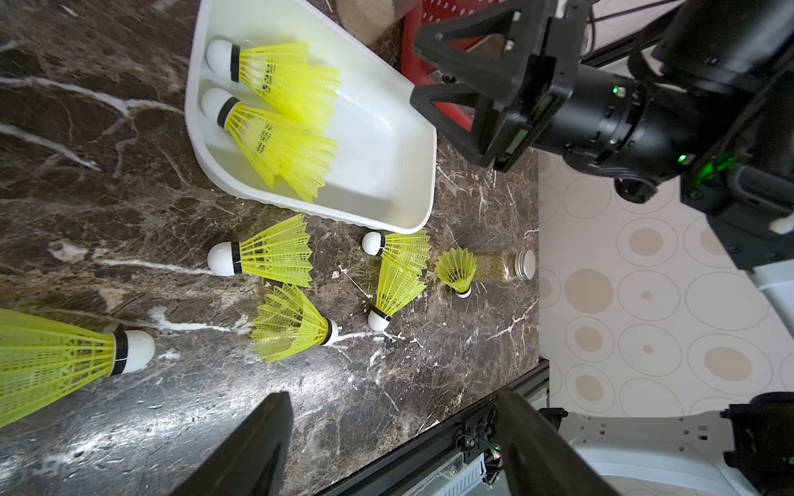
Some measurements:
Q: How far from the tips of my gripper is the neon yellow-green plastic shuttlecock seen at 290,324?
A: 21.3 cm
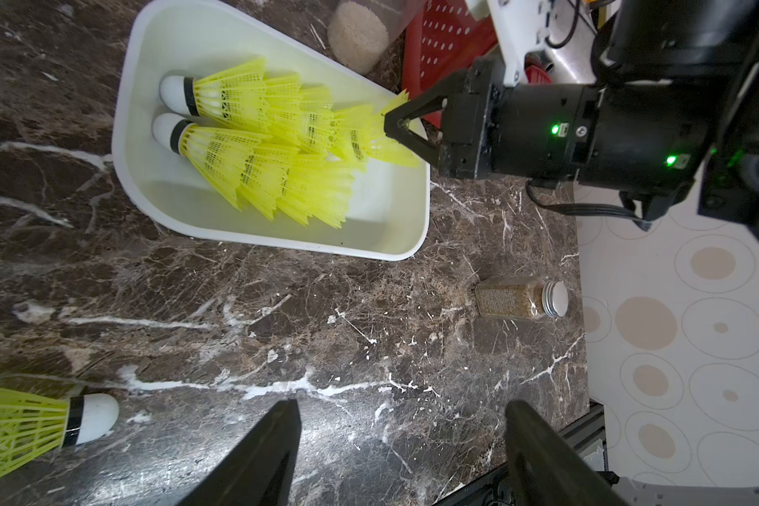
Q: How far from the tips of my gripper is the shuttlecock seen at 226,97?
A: 25.3 cm
